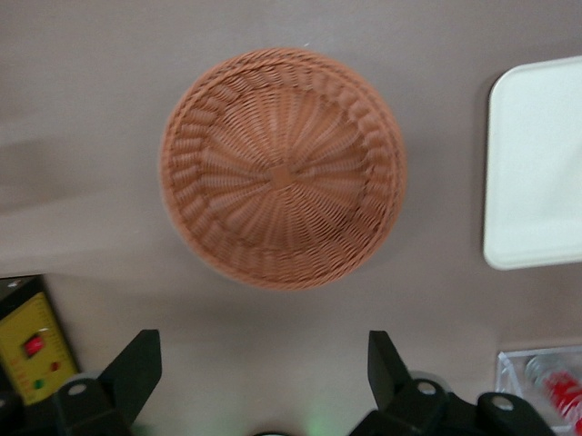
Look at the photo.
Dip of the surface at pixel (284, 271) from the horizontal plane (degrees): 61 degrees
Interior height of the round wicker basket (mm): 47 mm
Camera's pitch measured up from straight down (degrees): 20 degrees
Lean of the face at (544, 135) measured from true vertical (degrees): 90 degrees
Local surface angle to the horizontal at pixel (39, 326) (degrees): 88 degrees
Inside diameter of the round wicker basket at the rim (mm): 271 mm
